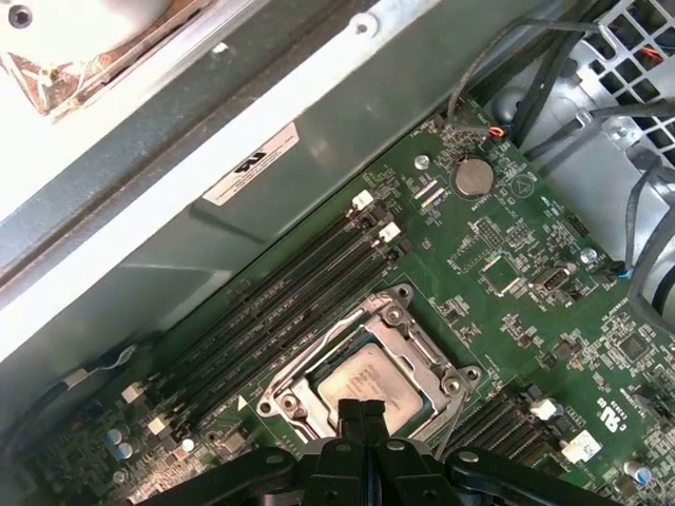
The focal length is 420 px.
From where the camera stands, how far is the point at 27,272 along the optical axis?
0.236 feet

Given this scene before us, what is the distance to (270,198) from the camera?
15.1 cm

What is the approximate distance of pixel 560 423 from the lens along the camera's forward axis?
0.199 meters

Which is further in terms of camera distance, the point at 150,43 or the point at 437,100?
the point at 150,43

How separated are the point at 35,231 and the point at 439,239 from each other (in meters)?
0.184

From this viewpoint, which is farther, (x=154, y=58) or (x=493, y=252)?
(x=154, y=58)

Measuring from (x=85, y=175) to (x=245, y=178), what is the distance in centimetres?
4.9

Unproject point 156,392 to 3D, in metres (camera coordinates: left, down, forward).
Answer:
(0.090, 0.068, 0.210)

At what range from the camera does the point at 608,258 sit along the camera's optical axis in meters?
0.219

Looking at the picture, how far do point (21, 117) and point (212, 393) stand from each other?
0.651 feet

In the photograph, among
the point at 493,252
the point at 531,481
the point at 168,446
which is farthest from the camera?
the point at 493,252

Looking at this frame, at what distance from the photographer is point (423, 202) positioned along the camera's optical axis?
0.222 metres

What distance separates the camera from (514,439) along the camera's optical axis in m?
0.212

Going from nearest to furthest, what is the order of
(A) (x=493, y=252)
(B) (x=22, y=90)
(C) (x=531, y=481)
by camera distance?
1. (C) (x=531, y=481)
2. (A) (x=493, y=252)
3. (B) (x=22, y=90)

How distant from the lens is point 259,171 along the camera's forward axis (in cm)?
12.0

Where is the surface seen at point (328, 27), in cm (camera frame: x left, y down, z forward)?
(0.1, -4.1, 7.4)

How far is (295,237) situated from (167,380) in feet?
0.328

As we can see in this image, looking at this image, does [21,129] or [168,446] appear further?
[21,129]

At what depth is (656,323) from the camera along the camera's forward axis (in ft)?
0.689

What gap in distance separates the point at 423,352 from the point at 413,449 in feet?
0.345

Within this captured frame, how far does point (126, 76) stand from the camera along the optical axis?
251mm

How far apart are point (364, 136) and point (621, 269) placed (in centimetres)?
14.3

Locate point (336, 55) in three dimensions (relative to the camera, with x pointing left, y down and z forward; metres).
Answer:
(0.000, -0.036, 0.073)
